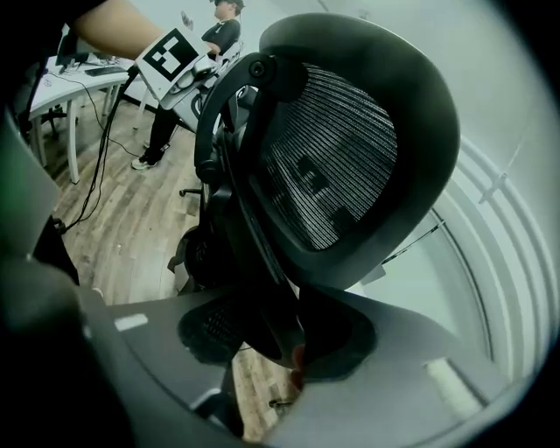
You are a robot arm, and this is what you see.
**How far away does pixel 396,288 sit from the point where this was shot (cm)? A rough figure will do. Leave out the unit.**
94

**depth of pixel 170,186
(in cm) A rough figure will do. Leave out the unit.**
103

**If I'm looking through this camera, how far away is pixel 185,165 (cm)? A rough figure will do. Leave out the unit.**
131

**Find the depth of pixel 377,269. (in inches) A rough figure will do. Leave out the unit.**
36

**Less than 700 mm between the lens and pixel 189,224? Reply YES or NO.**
NO

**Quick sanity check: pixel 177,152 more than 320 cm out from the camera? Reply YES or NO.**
NO

